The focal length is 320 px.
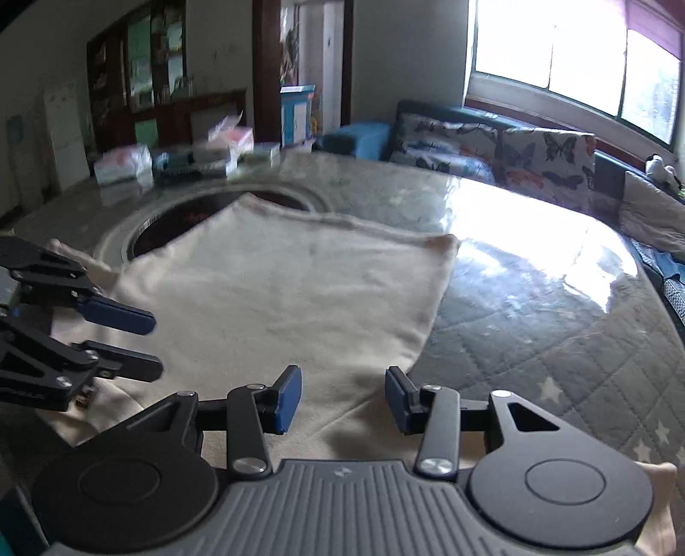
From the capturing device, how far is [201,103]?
6.487ft

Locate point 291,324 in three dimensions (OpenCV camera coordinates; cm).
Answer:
(-3.8, 2.1, 23.3)

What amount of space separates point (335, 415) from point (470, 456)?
0.268ft

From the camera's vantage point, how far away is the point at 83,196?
0.516 meters

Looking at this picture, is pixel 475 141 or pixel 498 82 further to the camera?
pixel 498 82

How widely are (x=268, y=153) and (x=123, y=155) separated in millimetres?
352

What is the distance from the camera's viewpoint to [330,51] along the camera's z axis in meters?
3.520

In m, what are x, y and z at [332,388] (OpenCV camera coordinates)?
(-0.006, 0.056, 0.189)

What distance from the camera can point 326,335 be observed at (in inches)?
8.87

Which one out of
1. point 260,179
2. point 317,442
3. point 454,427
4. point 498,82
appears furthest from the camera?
point 498,82

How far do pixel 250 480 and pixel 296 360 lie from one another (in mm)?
154

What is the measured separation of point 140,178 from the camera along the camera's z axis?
0.564 metres

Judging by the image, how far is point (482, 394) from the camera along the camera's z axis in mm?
191

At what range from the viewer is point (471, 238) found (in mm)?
359

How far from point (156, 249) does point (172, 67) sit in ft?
11.715

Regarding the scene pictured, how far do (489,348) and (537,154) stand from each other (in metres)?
1.824

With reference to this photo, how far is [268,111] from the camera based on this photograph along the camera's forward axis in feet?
7.636

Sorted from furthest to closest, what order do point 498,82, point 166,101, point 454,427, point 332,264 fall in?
point 166,101 → point 498,82 → point 332,264 → point 454,427

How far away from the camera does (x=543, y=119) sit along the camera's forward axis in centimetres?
171.7

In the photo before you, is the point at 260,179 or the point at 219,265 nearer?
the point at 219,265

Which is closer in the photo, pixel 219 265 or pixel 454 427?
pixel 454 427

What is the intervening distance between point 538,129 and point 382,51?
3.726 feet

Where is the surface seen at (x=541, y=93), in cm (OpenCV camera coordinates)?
(159.4, -162.7, 177.3)
